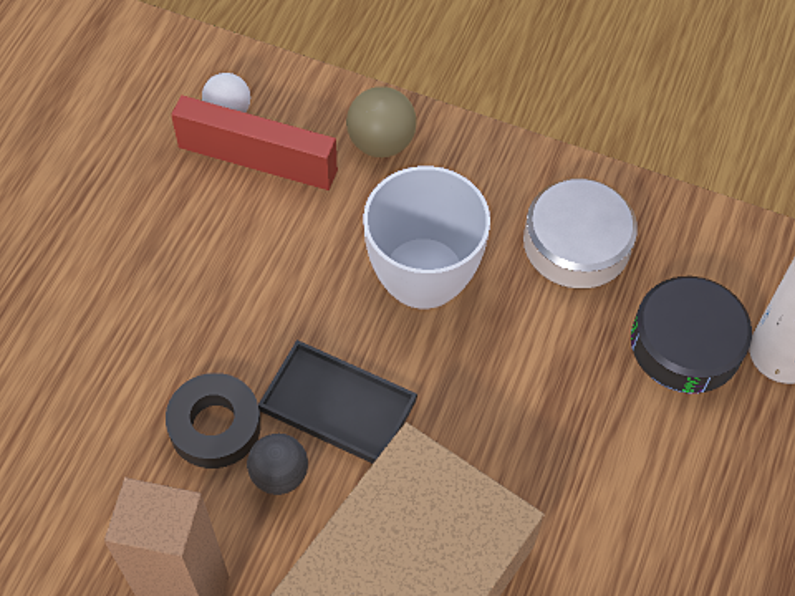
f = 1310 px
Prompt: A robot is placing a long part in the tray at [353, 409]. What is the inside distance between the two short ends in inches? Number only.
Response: 4

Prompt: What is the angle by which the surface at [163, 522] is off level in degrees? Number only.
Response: 0

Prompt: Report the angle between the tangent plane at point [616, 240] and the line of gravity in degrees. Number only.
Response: 89

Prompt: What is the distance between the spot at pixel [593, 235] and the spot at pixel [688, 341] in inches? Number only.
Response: 4

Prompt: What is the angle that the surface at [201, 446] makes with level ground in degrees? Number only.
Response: 0

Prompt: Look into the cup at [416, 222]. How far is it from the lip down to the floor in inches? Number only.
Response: 3

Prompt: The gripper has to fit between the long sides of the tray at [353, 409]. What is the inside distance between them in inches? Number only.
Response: 2

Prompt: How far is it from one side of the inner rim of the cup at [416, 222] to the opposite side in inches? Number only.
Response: 3

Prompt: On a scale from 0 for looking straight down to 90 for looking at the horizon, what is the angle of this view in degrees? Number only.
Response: 29

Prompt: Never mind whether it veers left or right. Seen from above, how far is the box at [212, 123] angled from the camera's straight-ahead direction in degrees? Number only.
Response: 73

